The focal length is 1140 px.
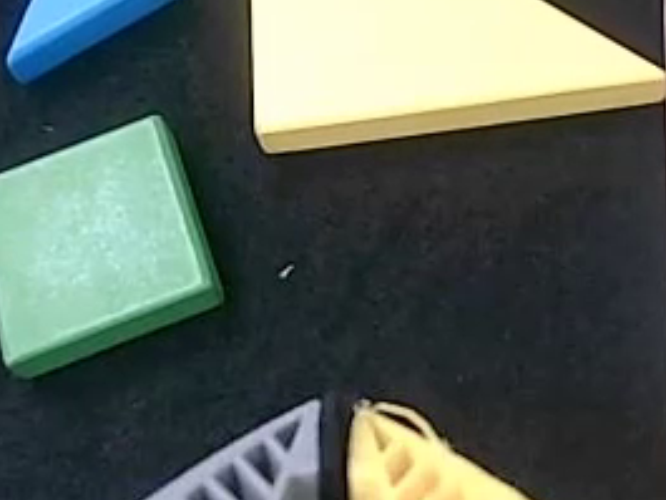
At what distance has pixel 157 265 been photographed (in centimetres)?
18.3

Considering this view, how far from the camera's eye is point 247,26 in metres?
0.207

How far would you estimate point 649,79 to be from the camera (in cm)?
18.4

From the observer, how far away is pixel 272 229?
189 millimetres

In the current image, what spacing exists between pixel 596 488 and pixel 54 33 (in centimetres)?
12.2

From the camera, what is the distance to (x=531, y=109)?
0.616 feet

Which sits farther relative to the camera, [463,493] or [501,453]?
[501,453]

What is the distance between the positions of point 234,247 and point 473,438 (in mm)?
51

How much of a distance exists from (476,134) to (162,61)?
0.059 m

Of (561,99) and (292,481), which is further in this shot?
(561,99)

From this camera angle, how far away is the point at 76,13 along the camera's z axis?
8.17 inches

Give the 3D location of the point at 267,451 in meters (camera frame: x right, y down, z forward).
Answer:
(-0.007, 0.022, 0.124)

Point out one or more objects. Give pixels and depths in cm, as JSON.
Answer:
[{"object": "green square", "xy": [94, 242], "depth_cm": 18.7}]

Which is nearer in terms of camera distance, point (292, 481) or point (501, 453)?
point (292, 481)

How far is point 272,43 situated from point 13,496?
0.282ft

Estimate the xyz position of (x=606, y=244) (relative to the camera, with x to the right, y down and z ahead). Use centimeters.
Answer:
(4.3, -0.1, 17.7)

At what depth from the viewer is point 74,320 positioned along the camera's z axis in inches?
7.15

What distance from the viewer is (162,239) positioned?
18.5 centimetres
